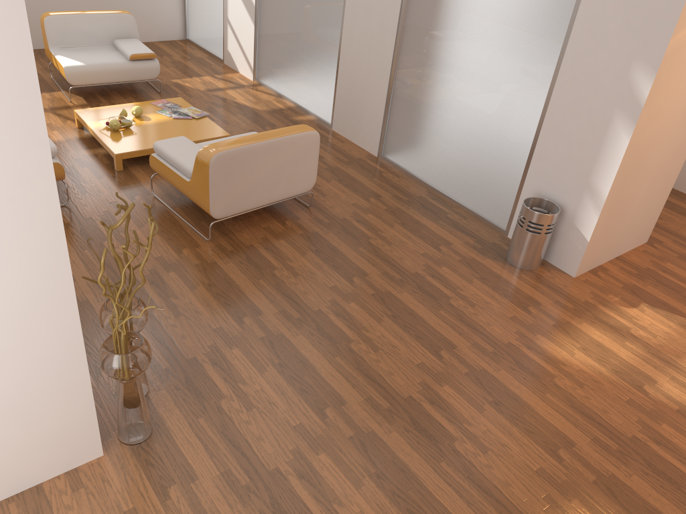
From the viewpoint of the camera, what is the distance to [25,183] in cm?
177

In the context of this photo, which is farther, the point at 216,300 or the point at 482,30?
the point at 482,30

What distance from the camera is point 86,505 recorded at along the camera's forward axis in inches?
92.6

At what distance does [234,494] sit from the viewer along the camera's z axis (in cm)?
246

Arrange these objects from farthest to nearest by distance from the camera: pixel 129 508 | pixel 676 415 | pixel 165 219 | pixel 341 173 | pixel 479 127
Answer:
1. pixel 341 173
2. pixel 479 127
3. pixel 165 219
4. pixel 676 415
5. pixel 129 508

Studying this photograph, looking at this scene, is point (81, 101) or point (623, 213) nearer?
point (623, 213)

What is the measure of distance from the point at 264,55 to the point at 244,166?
318cm

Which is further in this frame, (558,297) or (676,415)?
(558,297)

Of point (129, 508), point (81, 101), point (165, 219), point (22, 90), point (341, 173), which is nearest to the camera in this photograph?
point (22, 90)

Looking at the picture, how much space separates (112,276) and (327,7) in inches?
131

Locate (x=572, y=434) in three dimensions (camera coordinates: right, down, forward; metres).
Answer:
(1.14, 0.88, 2.94)

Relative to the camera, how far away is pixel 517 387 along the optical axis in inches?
125

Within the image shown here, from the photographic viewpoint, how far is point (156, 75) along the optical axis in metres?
6.05

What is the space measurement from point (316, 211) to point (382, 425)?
2060 millimetres

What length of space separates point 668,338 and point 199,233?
3095 mm

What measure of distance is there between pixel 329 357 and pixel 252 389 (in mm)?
474

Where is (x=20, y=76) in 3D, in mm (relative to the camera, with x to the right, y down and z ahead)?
(-880, -492, 1620)

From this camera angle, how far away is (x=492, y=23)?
163 inches

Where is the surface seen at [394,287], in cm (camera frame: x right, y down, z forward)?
(33, 20, 380)

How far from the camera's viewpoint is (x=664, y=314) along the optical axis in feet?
12.8

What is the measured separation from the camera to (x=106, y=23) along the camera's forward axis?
613cm

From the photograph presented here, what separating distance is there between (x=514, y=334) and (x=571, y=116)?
1.47 meters

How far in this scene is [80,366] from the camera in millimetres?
2236
